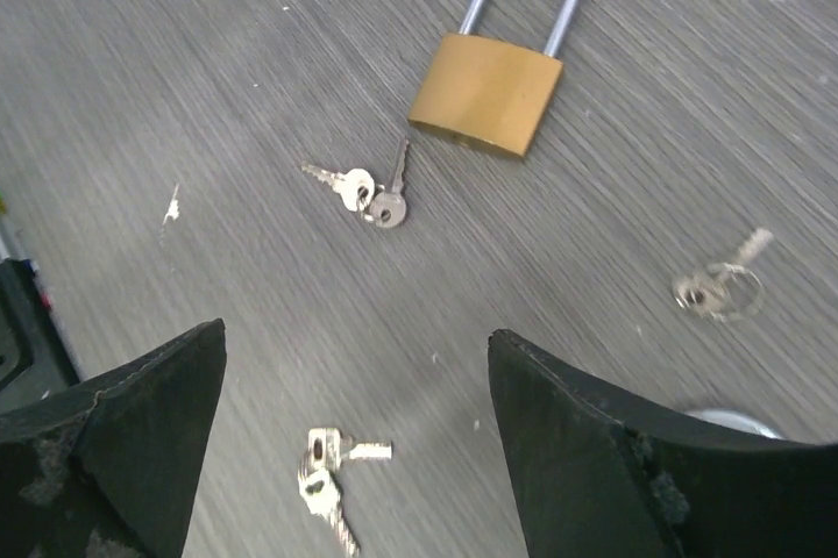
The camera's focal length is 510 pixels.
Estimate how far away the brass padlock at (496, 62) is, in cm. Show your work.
Physical size ≈ 5.7 cm
Edge pixels: (441, 39), (555, 87)
Apparent size = sqrt((555 - 441)^2 + (87 - 39)^2) = 124 px
Distance from the camera = focal length * physical size / apparent size = 510 * 5.7 / 124 = 23.4 cm
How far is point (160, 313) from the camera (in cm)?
27.8
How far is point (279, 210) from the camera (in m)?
0.26
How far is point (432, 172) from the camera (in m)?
0.24
